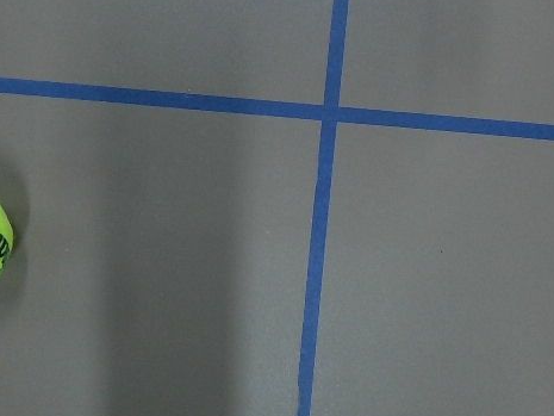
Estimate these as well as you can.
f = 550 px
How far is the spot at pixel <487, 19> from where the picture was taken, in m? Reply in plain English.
Looking through the camera, the spot at pixel <487, 19> is about 0.346 m away.
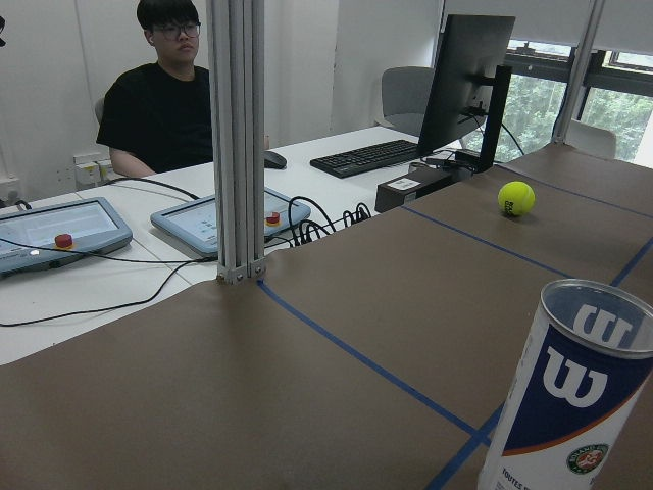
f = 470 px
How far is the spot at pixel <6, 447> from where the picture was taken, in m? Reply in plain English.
Looking through the camera, the spot at pixel <6, 447> is about 0.423 m away.
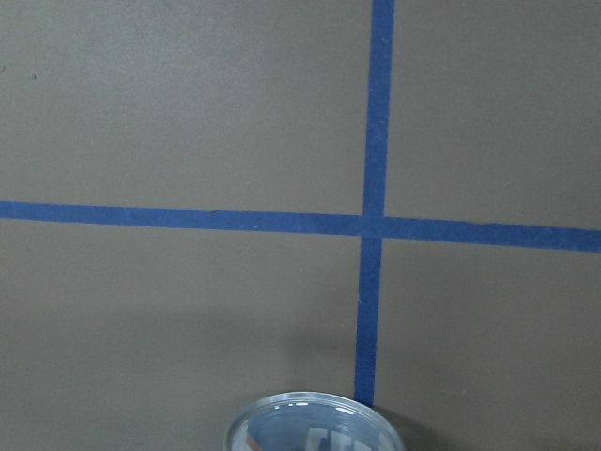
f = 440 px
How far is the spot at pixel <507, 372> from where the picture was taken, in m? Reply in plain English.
Looking through the camera, the spot at pixel <507, 372> is about 0.197 m away.
